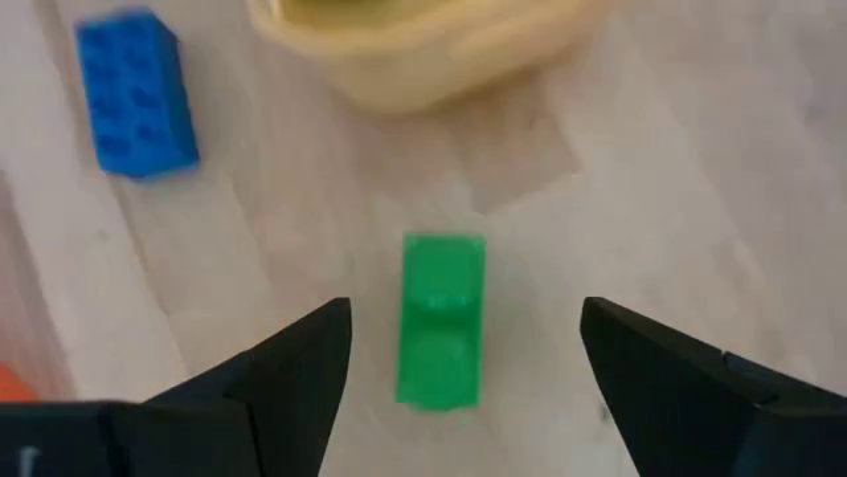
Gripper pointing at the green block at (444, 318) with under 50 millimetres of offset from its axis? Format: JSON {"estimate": true}
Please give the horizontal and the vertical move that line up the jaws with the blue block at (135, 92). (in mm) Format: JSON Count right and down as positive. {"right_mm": -124, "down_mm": -52}
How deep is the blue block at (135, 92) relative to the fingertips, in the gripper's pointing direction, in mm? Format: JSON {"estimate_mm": 78}
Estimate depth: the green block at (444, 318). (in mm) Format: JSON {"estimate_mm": 149}
